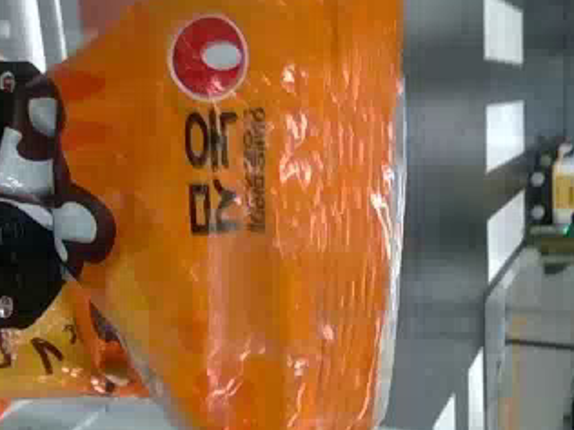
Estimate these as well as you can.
Which object lies further away from the lens, pixel x=455, y=42 or the orange snack bag near x=255, y=195? Tell me briefly. Answer: Looks like pixel x=455, y=42.
How far back from the lens is pixel x=149, y=225? Tell me briefly. Answer: Roughly 0.5 feet.
Pixel x=522, y=120 vs pixel x=462, y=234, which is nearer the lens? Answer in a sentence. Answer: Pixel x=462, y=234 is nearer the lens.
Does pixel x=480, y=253 lie beyond 30 feet of the camera? Yes or no? Answer: No.
Of pixel x=218, y=8 and pixel x=476, y=26, is the latter farther from the camera? Yes or no? Answer: Yes.
